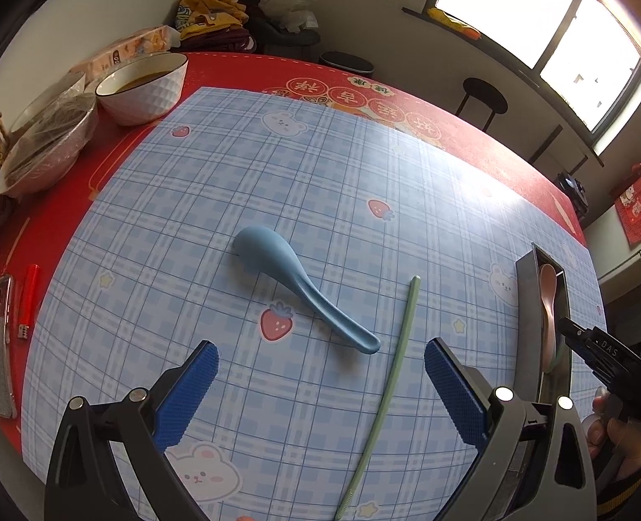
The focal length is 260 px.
depth to the point at x=241, y=300 = 0.191 metres
3D dist the point at x=208, y=108 to the point at x=452, y=370 = 0.401 metres
depth to the point at x=466, y=246 = 0.271 metres
